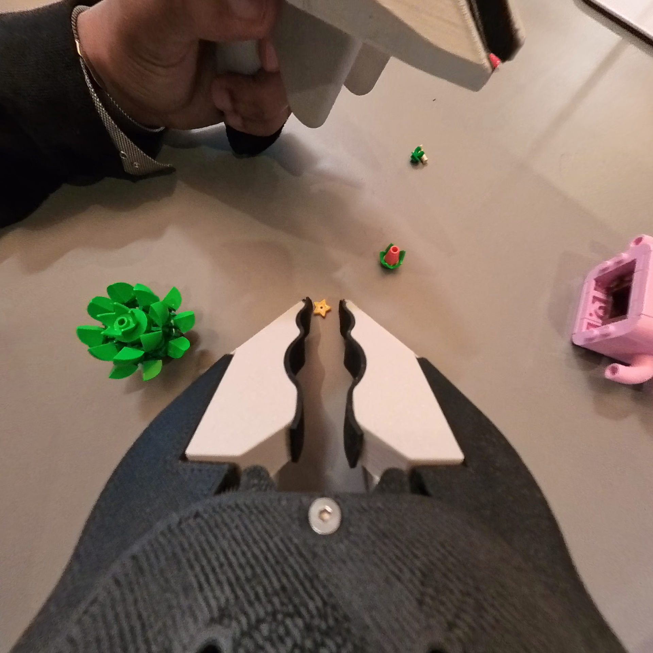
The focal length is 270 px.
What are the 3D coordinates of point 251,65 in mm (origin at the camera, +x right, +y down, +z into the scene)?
(-37, -127, 134)

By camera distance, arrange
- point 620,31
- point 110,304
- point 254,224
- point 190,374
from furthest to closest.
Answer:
1. point 620,31
2. point 254,224
3. point 190,374
4. point 110,304

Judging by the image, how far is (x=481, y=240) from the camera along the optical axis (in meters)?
0.17

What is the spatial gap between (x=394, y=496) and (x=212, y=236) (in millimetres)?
173

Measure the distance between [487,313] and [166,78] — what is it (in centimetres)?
20.2

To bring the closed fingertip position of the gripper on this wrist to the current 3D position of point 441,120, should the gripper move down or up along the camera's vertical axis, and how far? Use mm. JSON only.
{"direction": "up", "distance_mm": 130}

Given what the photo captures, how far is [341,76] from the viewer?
0.10 meters

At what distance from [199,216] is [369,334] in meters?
0.14

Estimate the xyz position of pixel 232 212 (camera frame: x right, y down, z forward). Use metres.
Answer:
(-0.061, -0.074, 0.177)

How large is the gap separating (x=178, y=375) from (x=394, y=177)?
0.589ft

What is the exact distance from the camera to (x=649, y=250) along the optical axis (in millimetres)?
123

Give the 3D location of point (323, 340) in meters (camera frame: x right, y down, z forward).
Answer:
(-0.001, 0.008, 0.153)

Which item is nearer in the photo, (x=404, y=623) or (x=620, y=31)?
(x=404, y=623)

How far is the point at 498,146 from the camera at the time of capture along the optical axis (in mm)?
184

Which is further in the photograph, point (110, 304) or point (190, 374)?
point (190, 374)

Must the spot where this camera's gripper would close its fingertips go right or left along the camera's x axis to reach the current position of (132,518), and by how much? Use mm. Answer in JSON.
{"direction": "left", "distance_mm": 37}

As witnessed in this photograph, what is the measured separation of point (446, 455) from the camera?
64mm

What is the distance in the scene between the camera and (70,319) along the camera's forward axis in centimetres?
16.1

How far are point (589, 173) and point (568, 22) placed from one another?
14.4 centimetres

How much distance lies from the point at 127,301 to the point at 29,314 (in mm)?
93

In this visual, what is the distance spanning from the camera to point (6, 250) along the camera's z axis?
17.5cm

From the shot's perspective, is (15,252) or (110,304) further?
(15,252)

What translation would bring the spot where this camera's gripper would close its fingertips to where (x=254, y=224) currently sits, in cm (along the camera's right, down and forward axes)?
(-4.6, -5.1, 2.2)

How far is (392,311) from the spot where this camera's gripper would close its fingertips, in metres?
0.04

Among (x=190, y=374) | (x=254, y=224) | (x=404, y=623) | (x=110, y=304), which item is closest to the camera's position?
(x=404, y=623)

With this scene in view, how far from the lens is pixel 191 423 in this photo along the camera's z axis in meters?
0.07

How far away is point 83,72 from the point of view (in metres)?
0.14
